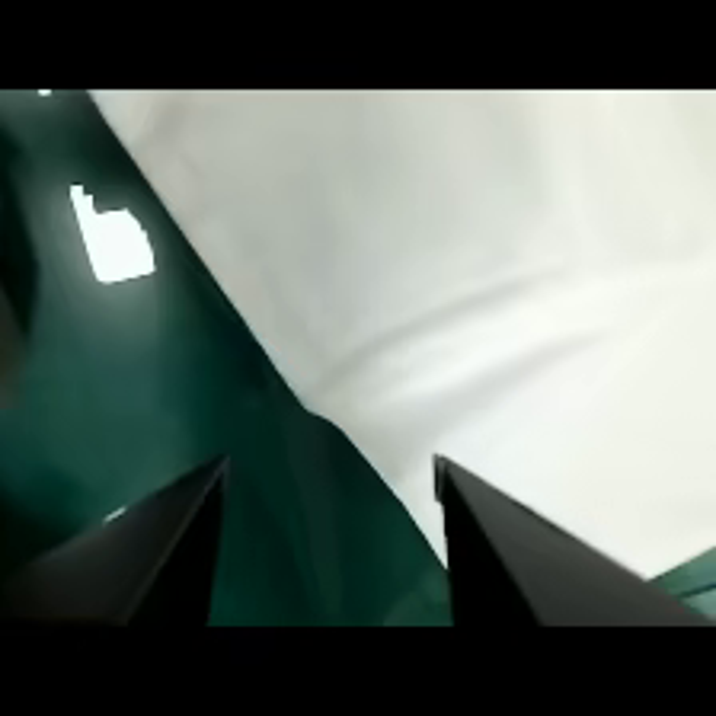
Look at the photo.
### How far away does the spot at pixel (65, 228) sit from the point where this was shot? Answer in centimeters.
21.8 centimeters.

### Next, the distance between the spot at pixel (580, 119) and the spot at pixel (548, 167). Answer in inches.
0.7 inches.

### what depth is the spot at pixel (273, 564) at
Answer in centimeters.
29.1 centimeters.

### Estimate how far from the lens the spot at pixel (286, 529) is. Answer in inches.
11.2 inches.

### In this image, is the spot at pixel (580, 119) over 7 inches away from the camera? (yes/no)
Yes.

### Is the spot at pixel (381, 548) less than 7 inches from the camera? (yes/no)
No.

